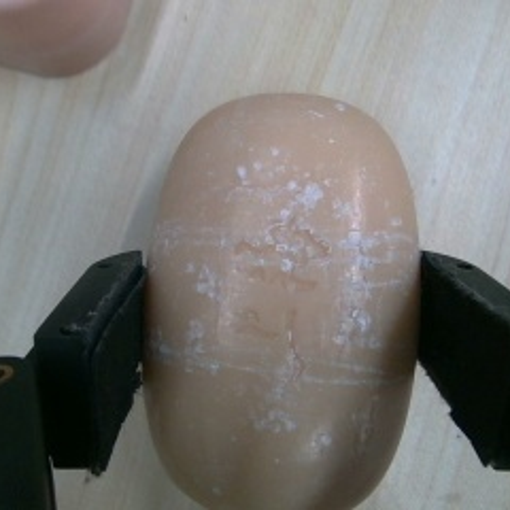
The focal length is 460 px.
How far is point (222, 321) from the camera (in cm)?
7.8
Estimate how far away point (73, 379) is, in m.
0.066
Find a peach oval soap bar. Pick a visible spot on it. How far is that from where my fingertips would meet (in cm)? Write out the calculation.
Where the fingertips would meet: at (277, 285), depth ≈ 11.4 cm
Peach oval soap bar: at (283, 258), depth ≈ 7.8 cm
Forward = object depth - fingertip depth = 7.8 - 11.4 = -3.6 cm
Right of the fingertips ≈ -0.2 cm
Down from the fingertips ≈ -0.7 cm
Distance = sqrt(forward^2 + right^2 + down^2) = sqrt((-3.6)^2 + (-0.2)^2 + (-0.7)^2) = 3.7 cm
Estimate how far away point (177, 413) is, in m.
0.081
